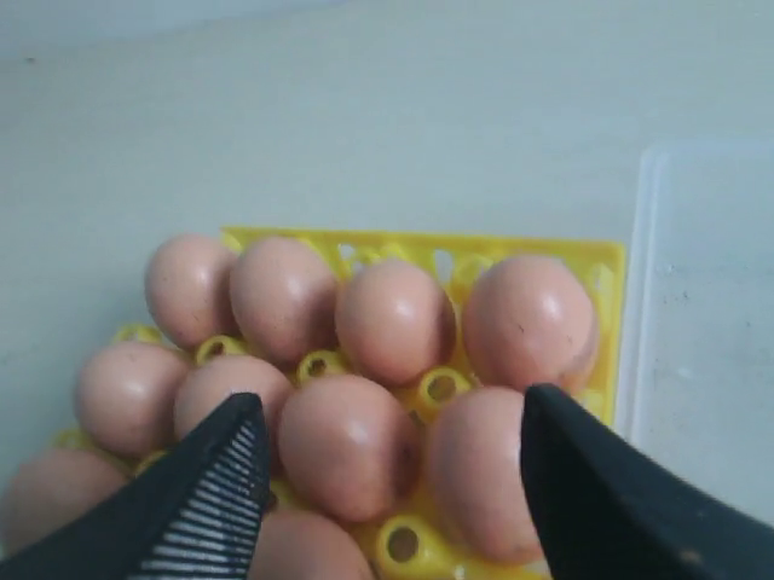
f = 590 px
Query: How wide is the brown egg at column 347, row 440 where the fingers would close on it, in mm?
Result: approximately 43 mm
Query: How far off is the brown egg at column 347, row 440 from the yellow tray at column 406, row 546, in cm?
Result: approximately 3.3 cm
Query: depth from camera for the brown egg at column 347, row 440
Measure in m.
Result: approximately 0.168 m
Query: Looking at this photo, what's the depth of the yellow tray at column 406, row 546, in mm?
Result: approximately 166 mm
